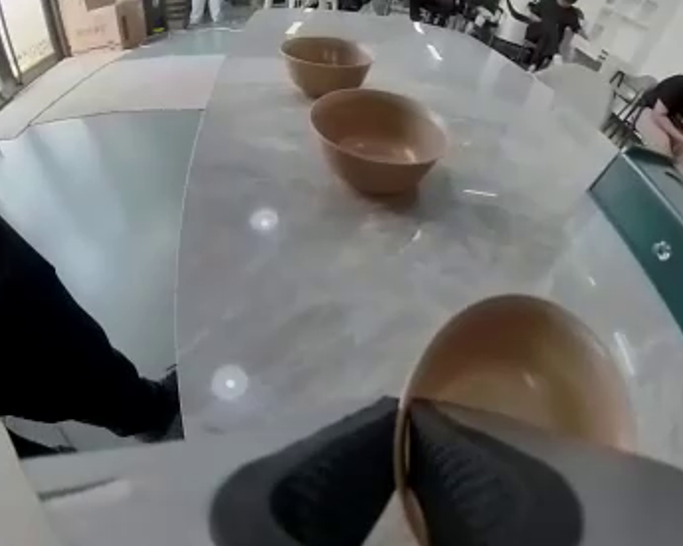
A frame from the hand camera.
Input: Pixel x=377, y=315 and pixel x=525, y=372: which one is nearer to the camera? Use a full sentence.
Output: Out of pixel x=377, y=315 and pixel x=525, y=372, closest to the camera is pixel x=525, y=372.
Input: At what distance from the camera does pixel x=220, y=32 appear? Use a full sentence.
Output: In camera coordinates, pixel x=220, y=32 has a depth of 2.650 meters.
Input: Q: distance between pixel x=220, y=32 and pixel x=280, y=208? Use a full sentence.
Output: In the real scene, pixel x=220, y=32 and pixel x=280, y=208 are separated by 3.723 meters, point to point.
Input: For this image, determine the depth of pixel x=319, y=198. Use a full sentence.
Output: The distance between the lens and pixel x=319, y=198 is 0.249 meters.
